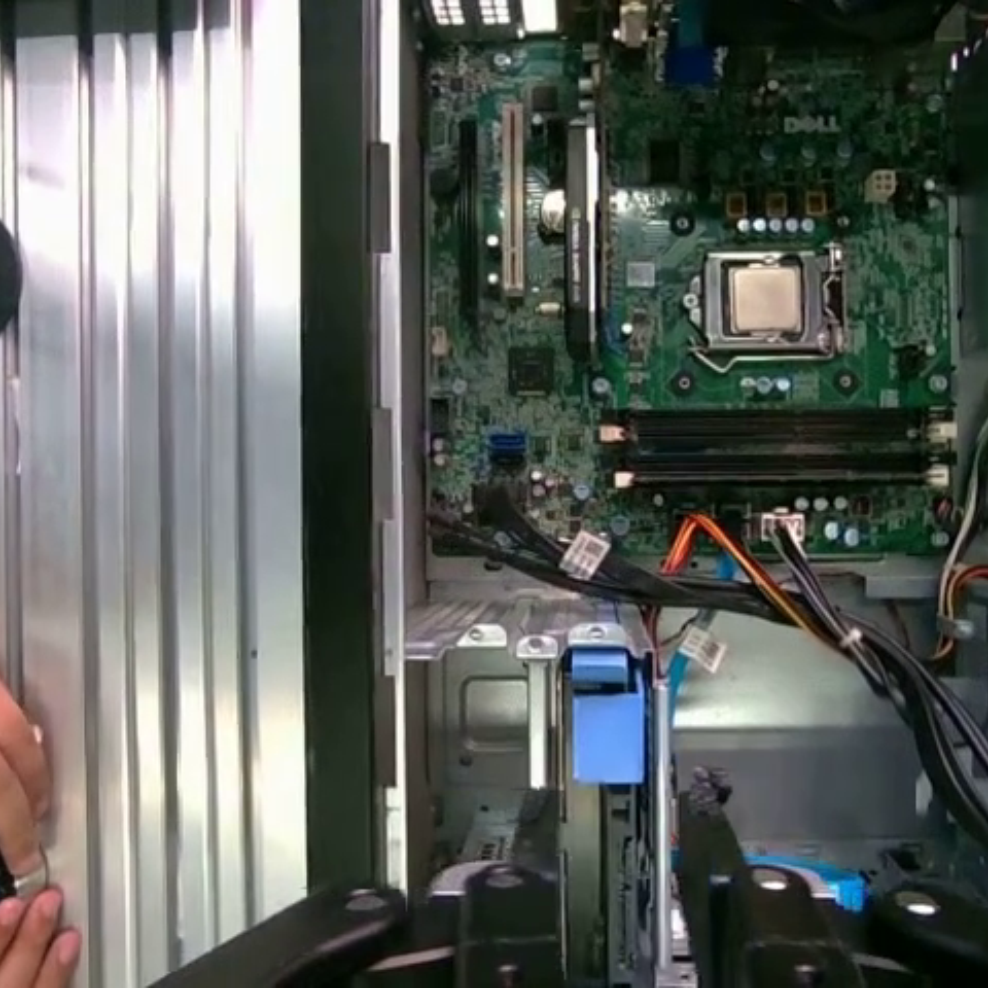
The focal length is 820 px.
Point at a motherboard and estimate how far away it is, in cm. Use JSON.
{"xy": [688, 276], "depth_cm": 38.0}
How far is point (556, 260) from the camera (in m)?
0.380
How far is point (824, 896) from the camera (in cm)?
11.0
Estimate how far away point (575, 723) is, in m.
0.239
